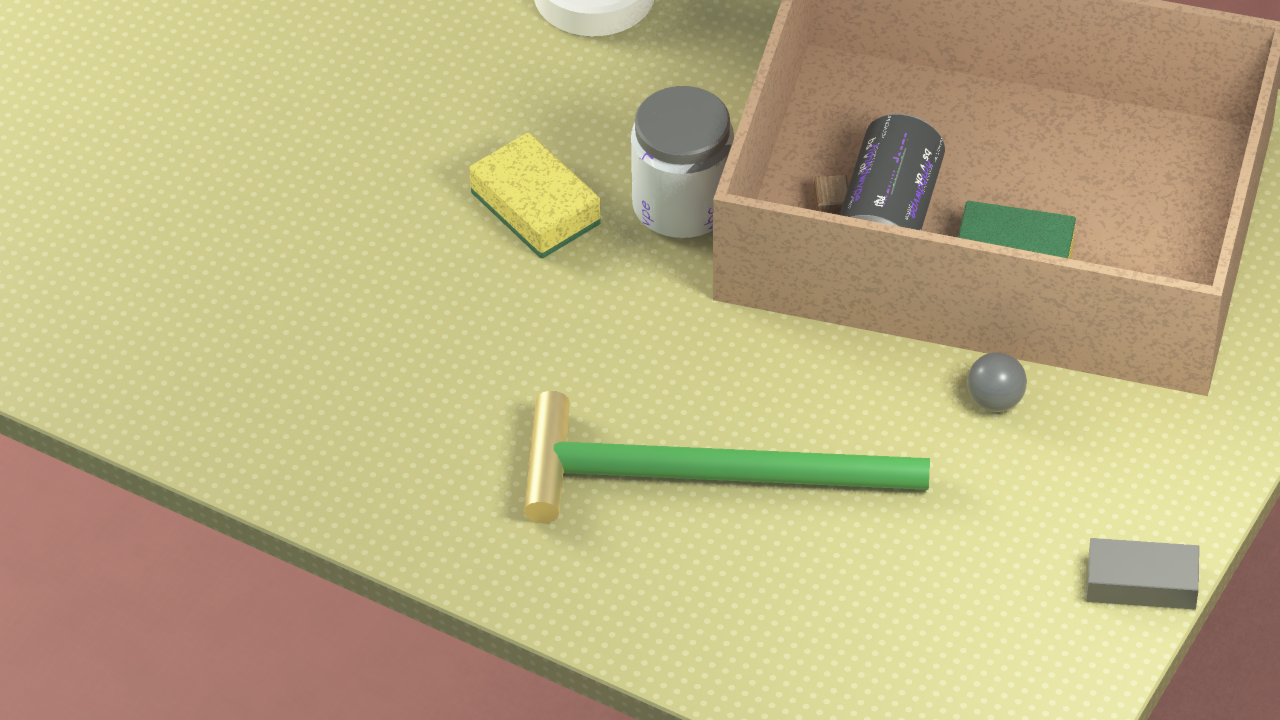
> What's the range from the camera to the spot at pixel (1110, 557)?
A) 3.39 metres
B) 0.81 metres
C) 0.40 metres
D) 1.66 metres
A
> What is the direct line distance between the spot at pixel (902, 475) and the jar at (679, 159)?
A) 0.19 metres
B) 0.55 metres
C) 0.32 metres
C
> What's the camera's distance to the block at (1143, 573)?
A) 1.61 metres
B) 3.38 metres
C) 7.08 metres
B
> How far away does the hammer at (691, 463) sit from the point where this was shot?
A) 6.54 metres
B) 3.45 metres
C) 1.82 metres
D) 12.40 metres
B
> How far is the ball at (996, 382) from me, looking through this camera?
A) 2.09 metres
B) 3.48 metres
B
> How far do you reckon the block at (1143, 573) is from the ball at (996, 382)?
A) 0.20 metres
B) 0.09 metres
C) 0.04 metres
A
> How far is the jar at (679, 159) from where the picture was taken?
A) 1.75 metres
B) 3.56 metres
B
